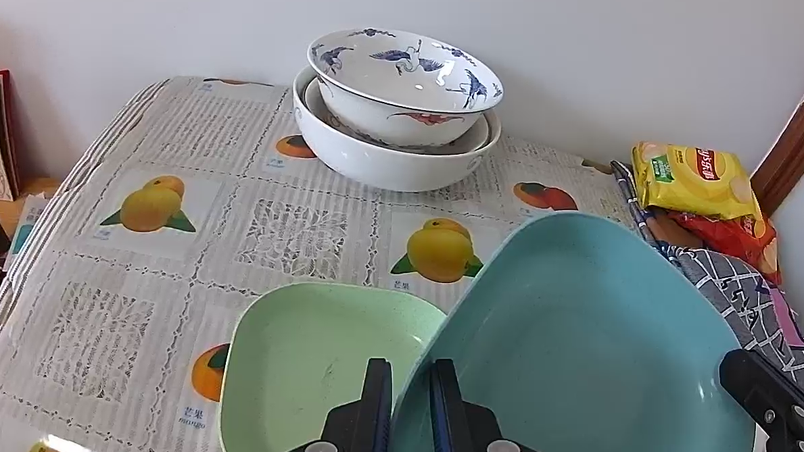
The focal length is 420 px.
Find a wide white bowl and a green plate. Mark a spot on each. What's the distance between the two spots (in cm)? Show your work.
Wide white bowl: at (398, 127), depth ≈ 31.1 cm
Green plate: at (304, 344), depth ≈ 25.2 cm
Difference across the image ≈ 16.7 cm
Depth difference = 31.1 − 25.2 = 5.9 cm
Straight-line distance = √(difference across the image² + depth difference²) = √(16.7² + 5.9²) = 17.7 cm
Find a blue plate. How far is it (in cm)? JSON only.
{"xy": [593, 350], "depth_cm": 14.9}
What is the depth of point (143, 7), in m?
0.35
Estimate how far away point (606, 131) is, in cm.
51.5
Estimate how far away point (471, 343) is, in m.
0.13
